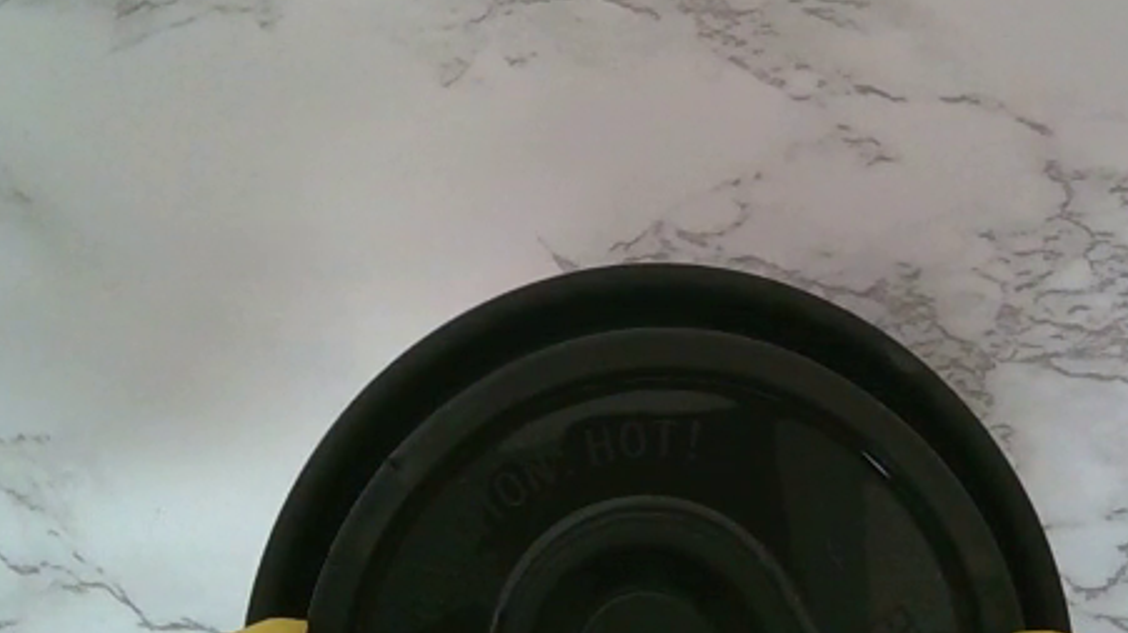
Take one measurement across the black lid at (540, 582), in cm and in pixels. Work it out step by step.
Physical size: about 8.1 cm
Edges: (258, 582), (1056, 582)
Size in pixels = 1056 - 258 = 798 px
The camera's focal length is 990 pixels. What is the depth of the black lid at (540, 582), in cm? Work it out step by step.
Distance = focal length * physical size / size in pixels = 990 * 8.1 / 798 = 10.0 cm
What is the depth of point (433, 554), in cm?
9.5
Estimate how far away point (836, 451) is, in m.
0.10
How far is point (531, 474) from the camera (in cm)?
9.6
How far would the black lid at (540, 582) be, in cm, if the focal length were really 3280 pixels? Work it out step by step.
Distance = focal length * physical size / size in pixels = 3280 * 8.1 / 798 = 33.3 cm
